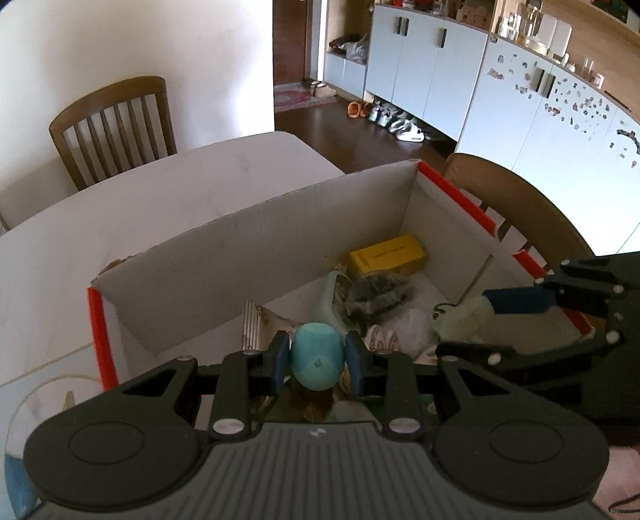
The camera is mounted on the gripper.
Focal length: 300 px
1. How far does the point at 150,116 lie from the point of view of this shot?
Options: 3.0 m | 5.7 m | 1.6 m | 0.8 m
0.8 m
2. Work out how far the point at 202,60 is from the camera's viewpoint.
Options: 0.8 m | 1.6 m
0.8 m
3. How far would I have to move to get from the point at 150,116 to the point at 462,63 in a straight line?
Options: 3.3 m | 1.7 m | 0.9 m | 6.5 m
1.7 m
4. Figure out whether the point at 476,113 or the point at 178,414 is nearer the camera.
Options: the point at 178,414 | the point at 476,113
the point at 178,414
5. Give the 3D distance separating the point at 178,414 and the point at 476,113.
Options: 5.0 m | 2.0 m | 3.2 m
2.0 m
